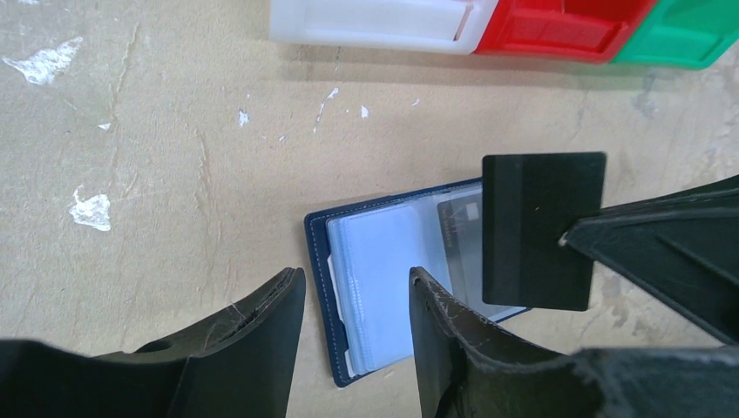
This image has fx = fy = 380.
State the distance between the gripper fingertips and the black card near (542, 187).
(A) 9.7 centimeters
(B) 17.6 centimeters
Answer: A
